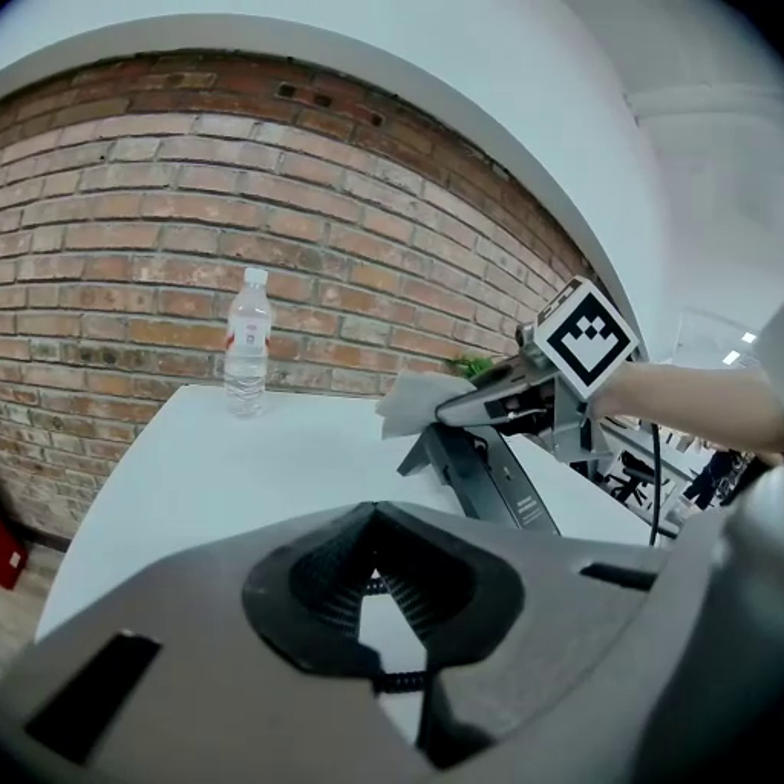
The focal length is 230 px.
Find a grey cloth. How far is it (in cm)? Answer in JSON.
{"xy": [409, 406], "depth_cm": 26.4}
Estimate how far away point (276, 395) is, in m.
0.46
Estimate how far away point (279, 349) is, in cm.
44.6
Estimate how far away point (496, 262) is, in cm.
55.6
